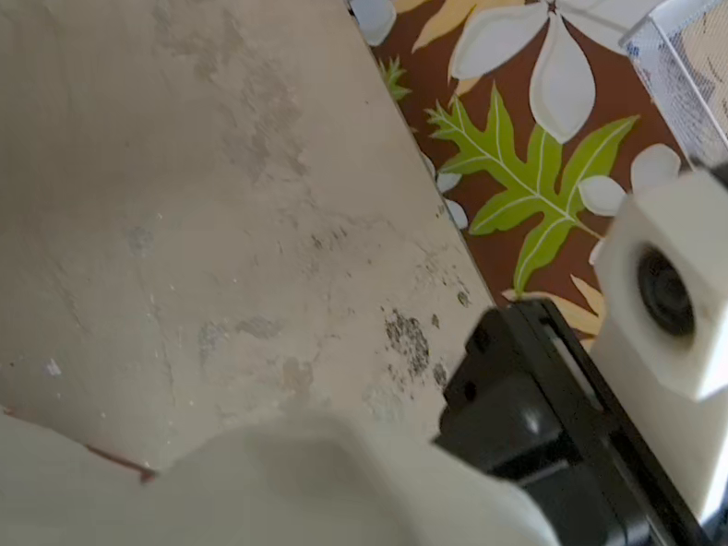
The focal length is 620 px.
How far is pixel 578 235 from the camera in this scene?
66.9 centimetres

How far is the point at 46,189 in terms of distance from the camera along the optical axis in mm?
387

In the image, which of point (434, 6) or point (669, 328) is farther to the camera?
point (434, 6)

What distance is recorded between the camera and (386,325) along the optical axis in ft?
1.777

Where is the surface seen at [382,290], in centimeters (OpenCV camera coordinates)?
(2.0, 1.3, 55.4)

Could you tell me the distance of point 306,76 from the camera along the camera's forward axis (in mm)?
580

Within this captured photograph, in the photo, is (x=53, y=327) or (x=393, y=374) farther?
(x=393, y=374)

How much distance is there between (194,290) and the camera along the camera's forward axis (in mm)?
428

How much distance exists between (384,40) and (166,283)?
45.1 centimetres

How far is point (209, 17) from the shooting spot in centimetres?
52.0

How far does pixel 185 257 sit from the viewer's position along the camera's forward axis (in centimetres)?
43.1

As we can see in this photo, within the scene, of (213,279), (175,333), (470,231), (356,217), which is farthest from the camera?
(470,231)

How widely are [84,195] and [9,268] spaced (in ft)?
0.192

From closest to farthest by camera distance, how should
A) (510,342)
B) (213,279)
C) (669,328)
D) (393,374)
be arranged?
(669,328)
(510,342)
(213,279)
(393,374)

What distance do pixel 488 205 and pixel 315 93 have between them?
0.838ft

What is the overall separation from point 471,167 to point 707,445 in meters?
0.618

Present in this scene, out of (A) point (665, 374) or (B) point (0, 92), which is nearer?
(A) point (665, 374)

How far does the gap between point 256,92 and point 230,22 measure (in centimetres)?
6.1

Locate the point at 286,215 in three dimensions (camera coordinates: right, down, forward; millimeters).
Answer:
(-55, -44, 506)

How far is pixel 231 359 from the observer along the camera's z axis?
1.411 feet

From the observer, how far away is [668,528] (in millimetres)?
149

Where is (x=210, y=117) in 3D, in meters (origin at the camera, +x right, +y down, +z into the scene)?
(-0.107, -0.109, 0.485)

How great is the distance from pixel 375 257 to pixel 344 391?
0.406 ft
